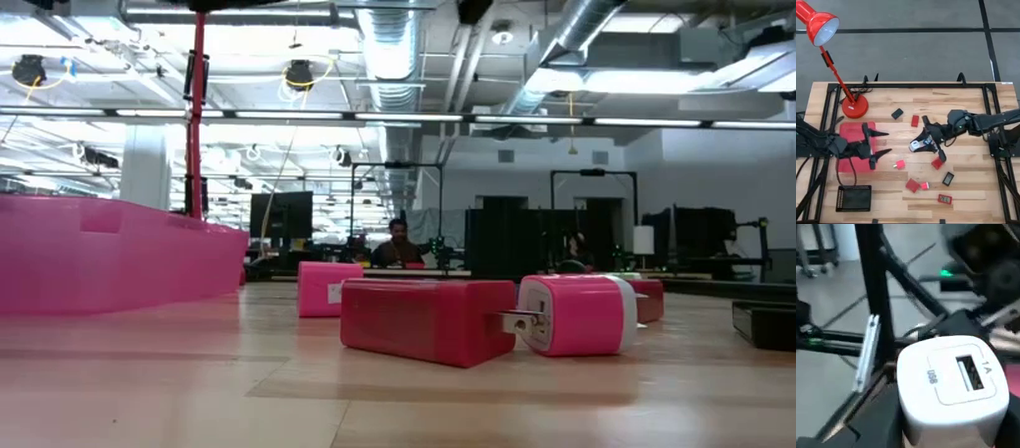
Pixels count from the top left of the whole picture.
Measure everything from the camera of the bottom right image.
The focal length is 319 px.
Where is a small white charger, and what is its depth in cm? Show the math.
Position in the image: (952, 399)
Endpoints: (903, 411), (1008, 393)
Apparent size = sqrt((1008 - 903)^2 + (411 - 393)^2) = 107 px
Physical size ≈ 2.9 cm
Distance = focal length * physical size / apparent size = 319 * 2.9 / 107 = 8.6 cm
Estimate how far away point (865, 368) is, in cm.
61.0
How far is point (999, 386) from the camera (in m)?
0.087
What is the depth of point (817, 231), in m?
3.747
